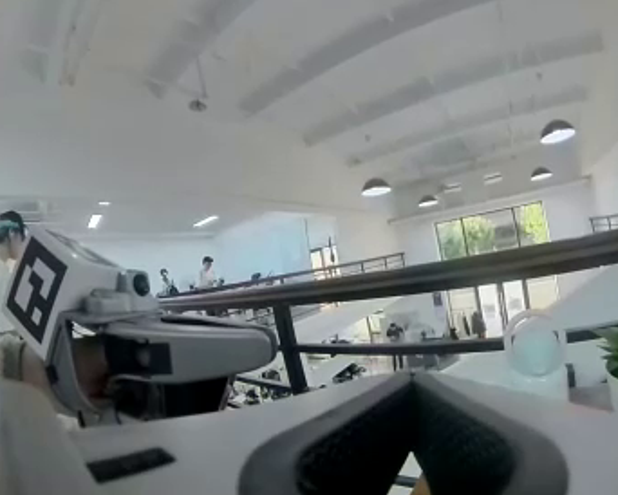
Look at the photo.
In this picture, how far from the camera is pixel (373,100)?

around 4.228m

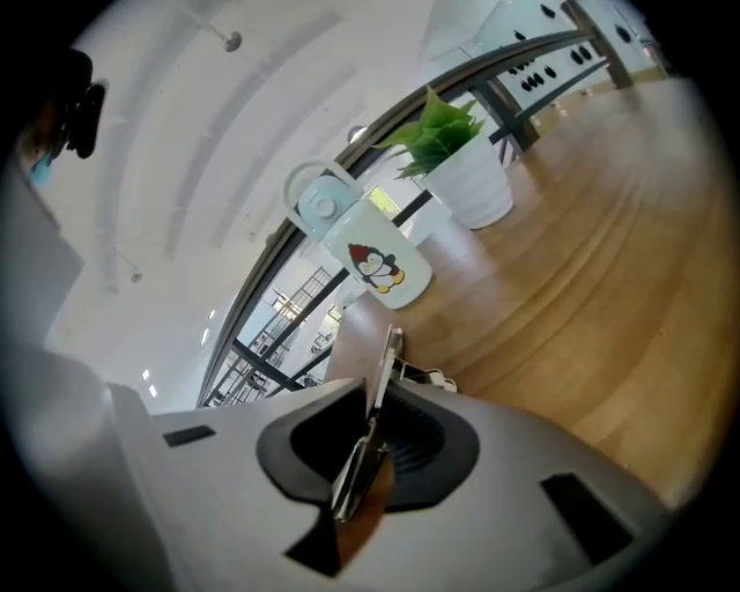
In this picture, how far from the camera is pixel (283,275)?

around 5.951m

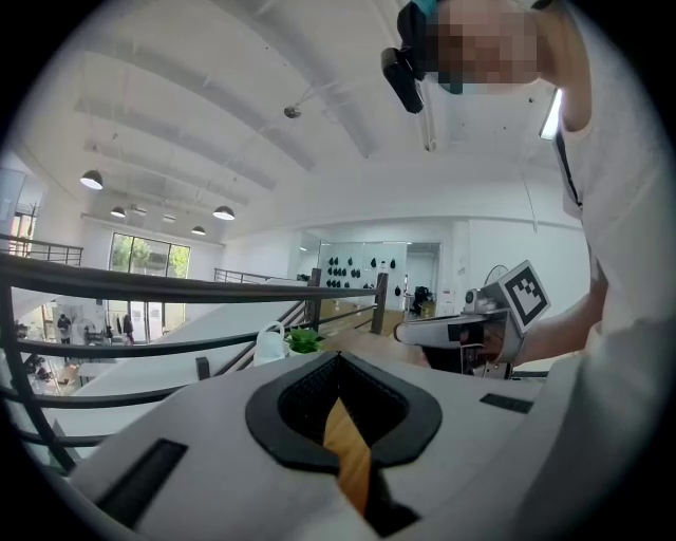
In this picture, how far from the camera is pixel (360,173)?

around 2.956m

